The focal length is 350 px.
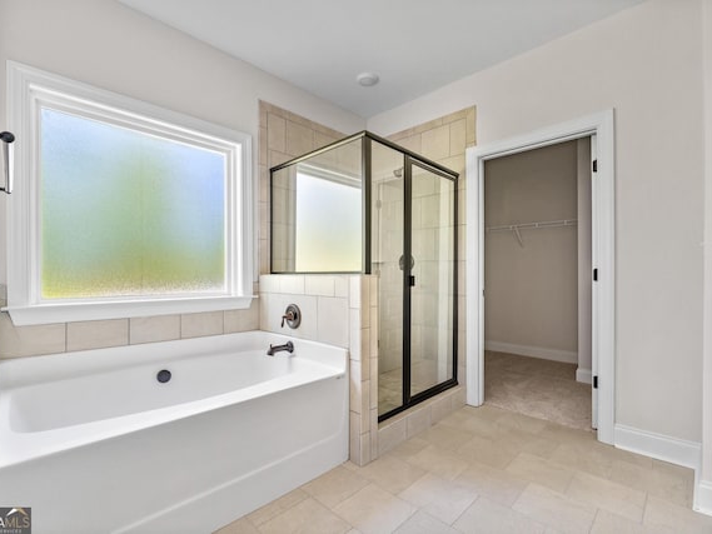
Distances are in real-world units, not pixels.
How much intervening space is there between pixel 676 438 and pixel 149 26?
3987 mm

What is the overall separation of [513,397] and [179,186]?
10.3ft

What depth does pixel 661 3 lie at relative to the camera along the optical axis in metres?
2.04

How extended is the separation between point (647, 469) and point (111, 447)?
8.45ft

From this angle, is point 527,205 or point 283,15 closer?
point 283,15

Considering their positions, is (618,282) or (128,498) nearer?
(128,498)

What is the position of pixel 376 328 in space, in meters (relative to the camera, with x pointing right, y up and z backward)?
(0.12, -0.36, -2.07)

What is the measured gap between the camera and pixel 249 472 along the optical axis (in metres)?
1.55

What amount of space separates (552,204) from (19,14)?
15.8 ft

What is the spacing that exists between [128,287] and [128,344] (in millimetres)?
368

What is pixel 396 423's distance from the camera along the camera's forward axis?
2.18 meters

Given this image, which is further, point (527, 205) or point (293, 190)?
point (527, 205)

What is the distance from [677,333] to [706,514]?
879 mm

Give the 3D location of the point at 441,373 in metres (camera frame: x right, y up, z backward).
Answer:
(0.68, -0.85, -2.81)

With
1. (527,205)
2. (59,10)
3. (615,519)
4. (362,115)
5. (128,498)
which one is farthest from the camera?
(527,205)

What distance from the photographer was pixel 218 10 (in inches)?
84.5

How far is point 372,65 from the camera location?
2.74 metres

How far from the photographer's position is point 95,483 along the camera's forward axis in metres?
1.16

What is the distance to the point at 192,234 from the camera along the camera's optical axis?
249cm

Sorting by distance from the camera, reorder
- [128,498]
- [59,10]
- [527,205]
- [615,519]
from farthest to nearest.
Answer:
[527,205], [59,10], [615,519], [128,498]

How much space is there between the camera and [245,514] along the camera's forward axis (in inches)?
59.9

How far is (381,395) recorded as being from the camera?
225 centimetres

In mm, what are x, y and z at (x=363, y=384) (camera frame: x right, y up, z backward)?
(41, -670, -1988)
